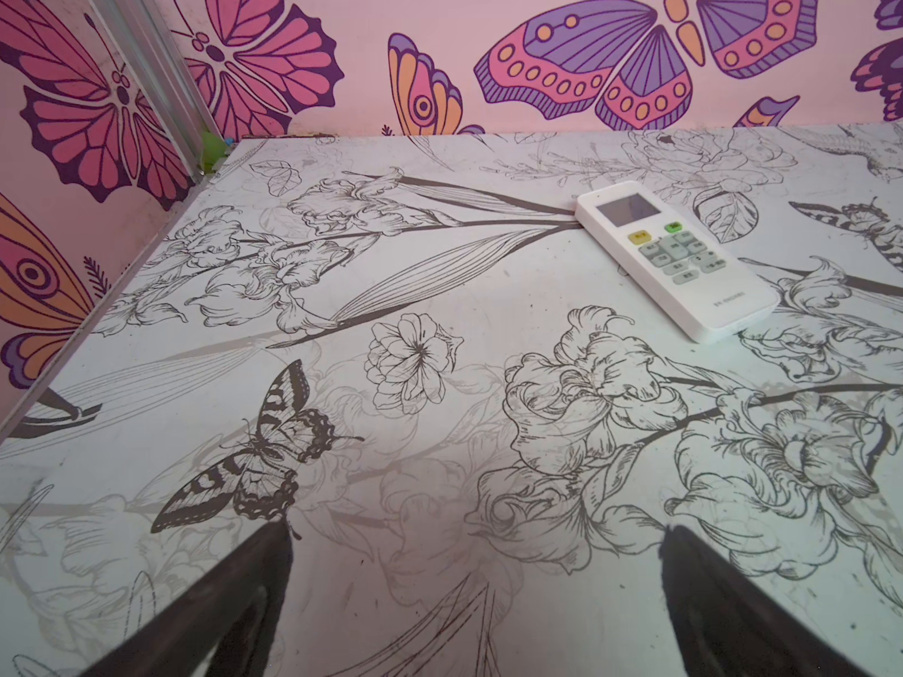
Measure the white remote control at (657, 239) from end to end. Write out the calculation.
True size ≈ 13.0 cm
Edges: (606, 188), (745, 327)
Size in the image = sqrt((745 - 606)^2 + (327 - 188)^2) = 197 px
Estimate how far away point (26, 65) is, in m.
0.263
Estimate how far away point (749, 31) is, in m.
0.345
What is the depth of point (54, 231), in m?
0.279
